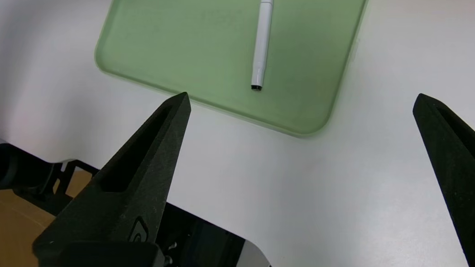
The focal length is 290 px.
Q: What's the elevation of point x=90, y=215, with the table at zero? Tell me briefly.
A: Its height is 0.306 m.
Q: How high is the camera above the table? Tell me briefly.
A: It's 0.362 m up.
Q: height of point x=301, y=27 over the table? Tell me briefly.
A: Its height is 0.000 m.
